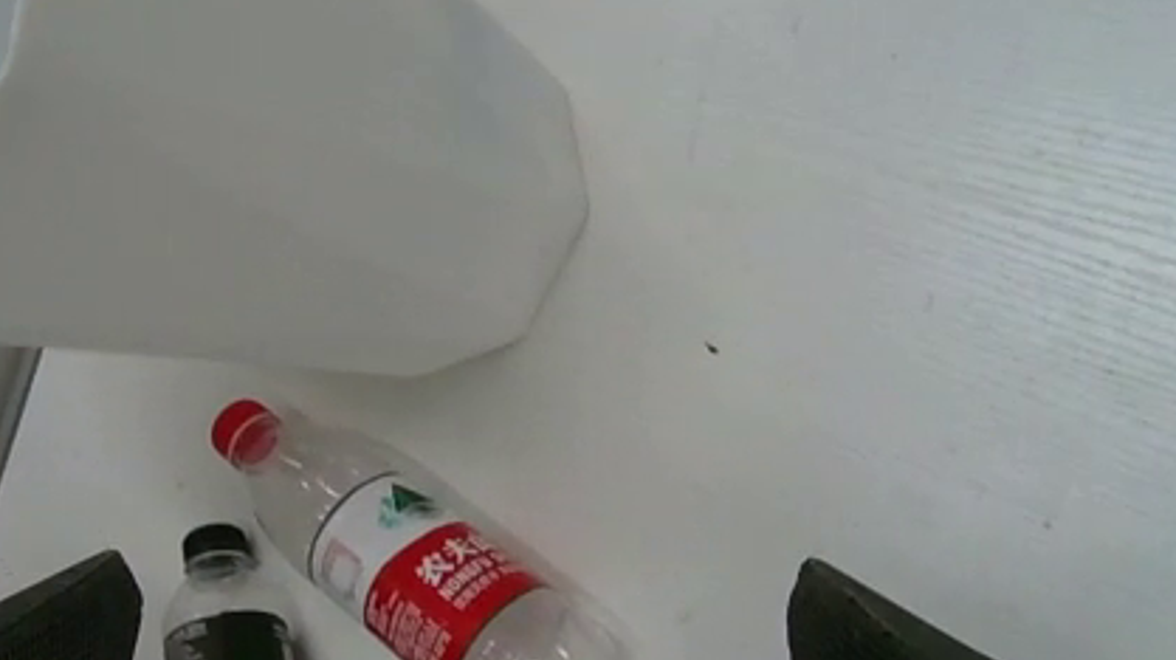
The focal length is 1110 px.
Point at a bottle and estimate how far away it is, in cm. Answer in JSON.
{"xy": [509, 647], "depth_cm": 42.4}
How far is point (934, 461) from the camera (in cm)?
39.9
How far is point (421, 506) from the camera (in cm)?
47.3
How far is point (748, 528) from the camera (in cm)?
43.5
